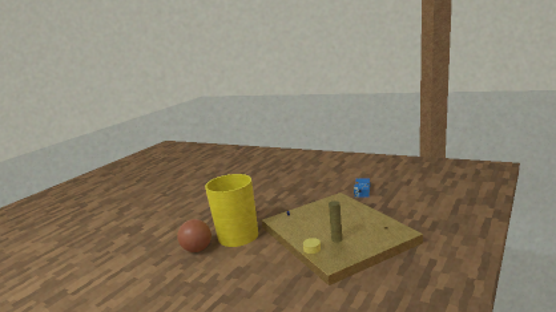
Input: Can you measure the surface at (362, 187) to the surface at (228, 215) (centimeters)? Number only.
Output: 29.3
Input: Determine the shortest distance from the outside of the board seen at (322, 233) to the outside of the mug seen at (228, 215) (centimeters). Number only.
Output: 1.1
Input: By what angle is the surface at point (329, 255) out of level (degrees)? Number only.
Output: 0
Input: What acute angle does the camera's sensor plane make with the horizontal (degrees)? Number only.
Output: 72
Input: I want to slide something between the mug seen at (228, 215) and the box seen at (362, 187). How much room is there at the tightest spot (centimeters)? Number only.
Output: 21.6
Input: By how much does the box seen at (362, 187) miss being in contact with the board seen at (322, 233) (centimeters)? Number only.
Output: 2.7
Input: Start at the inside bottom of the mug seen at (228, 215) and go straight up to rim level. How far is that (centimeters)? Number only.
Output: 9.9
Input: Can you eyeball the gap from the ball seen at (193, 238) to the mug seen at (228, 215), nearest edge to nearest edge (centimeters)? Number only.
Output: 1.0
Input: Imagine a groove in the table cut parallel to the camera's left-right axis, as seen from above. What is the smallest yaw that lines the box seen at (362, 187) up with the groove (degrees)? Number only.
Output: 75
